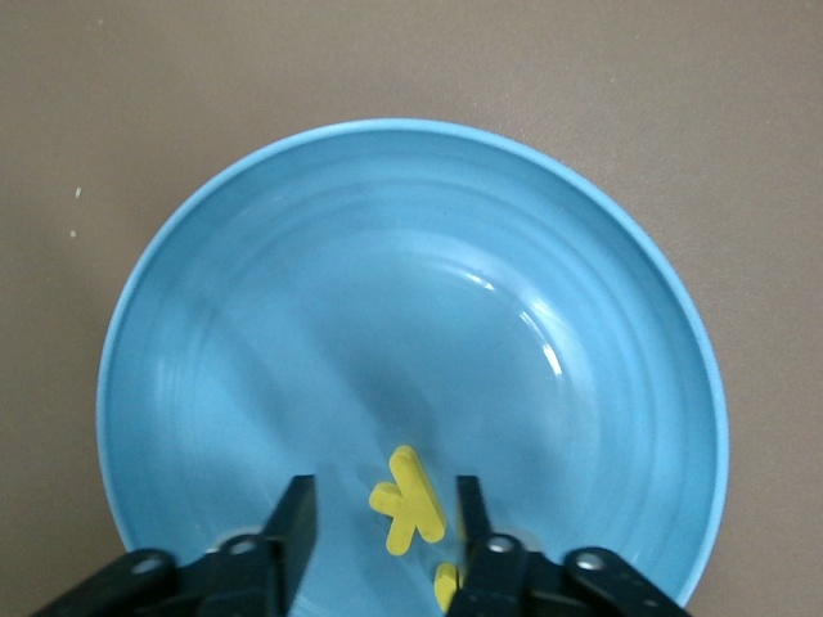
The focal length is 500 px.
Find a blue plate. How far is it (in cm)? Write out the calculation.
Pixel: (378, 286)
Edge pixels: (102, 368), (716, 368)
Size in pixels = 716 - 102 = 614 px
Physical size ≈ 18.9 cm
Depth = focal length × physical size / size in pixels = 500 × 18.9 / 614 = 15.4 cm
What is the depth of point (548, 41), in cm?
15.9
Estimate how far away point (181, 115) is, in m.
0.179
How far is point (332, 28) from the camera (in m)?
0.168
